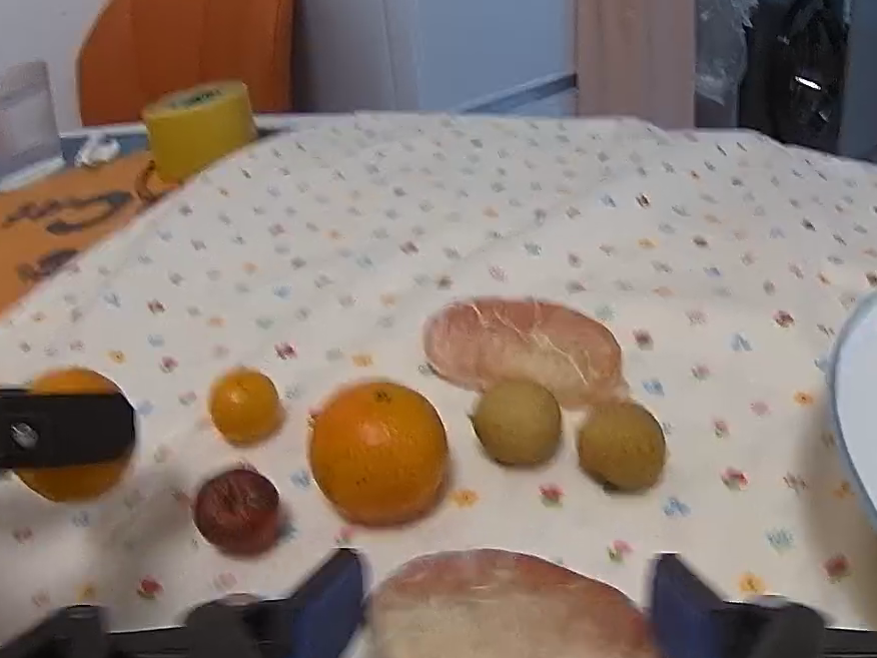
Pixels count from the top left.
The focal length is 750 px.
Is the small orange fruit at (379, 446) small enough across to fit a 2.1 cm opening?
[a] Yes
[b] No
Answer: [b] No
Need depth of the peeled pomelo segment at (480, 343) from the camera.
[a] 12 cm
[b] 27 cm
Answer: [b] 27 cm
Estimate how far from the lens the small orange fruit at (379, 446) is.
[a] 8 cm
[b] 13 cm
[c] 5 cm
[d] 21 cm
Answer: [d] 21 cm
